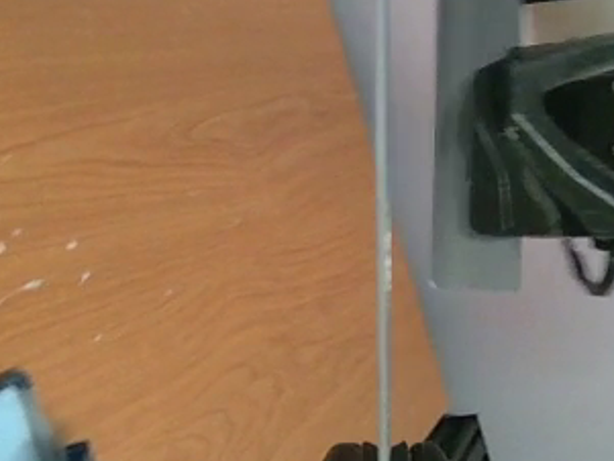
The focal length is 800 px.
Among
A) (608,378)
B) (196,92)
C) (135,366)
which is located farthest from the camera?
(608,378)

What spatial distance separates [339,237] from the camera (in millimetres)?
694

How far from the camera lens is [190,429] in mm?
476

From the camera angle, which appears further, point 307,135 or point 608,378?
point 608,378

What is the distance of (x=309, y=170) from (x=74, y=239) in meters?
0.277

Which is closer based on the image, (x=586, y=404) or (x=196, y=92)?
(x=196, y=92)

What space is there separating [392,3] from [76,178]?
47.6 cm

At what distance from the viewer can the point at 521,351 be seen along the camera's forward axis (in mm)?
826

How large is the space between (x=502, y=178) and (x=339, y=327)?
43.7 centimetres

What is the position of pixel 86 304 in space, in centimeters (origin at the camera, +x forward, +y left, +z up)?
(42.8, 11.4, -3.9)

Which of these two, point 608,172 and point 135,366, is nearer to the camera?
point 608,172

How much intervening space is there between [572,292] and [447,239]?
0.617 m

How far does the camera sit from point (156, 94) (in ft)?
1.699

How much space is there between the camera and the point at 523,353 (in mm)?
826

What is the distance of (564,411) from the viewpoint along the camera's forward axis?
32.26 inches

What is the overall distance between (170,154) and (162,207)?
3.9 centimetres

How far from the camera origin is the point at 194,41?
568mm

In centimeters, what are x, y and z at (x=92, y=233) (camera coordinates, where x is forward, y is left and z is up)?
(44.2, 11.5, -0.1)

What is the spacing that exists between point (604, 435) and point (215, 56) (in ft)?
1.804

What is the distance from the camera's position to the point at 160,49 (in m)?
0.533

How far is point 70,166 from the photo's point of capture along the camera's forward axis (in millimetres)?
440

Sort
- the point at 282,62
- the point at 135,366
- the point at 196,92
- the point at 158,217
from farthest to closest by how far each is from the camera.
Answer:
the point at 282,62
the point at 196,92
the point at 158,217
the point at 135,366

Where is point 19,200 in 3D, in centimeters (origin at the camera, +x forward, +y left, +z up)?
(40.5, 14.1, 1.5)
